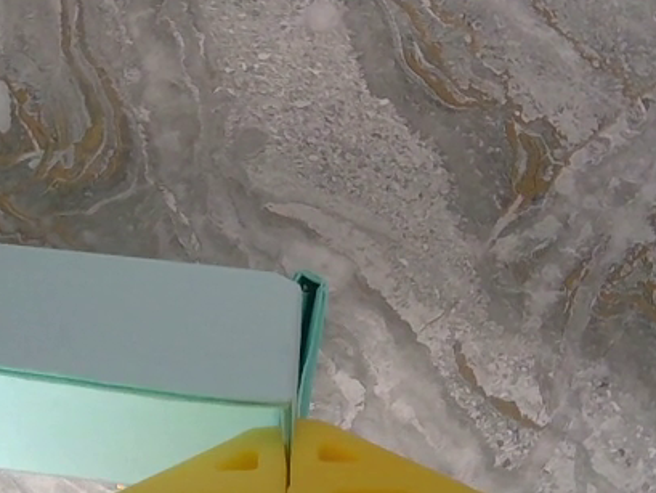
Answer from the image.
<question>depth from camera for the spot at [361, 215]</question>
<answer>approx. 22cm</answer>
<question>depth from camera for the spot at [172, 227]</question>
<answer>approx. 22cm</answer>
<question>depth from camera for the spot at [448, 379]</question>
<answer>approx. 22cm</answer>
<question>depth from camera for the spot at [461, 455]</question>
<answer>approx. 22cm</answer>
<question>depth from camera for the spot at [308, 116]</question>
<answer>approx. 23cm</answer>
